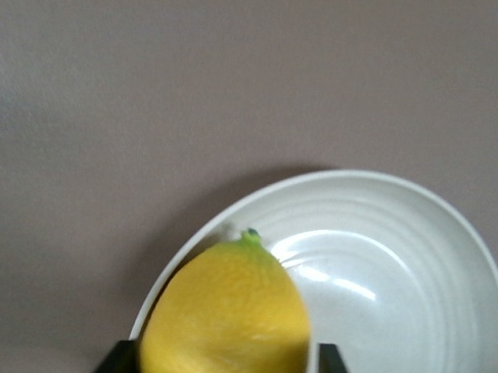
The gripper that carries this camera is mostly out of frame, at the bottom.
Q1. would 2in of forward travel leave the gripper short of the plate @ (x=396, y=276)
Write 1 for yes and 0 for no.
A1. 0

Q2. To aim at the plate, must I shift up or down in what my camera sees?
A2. up

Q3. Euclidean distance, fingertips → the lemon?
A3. 1.6in

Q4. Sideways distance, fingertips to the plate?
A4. right 3.2in

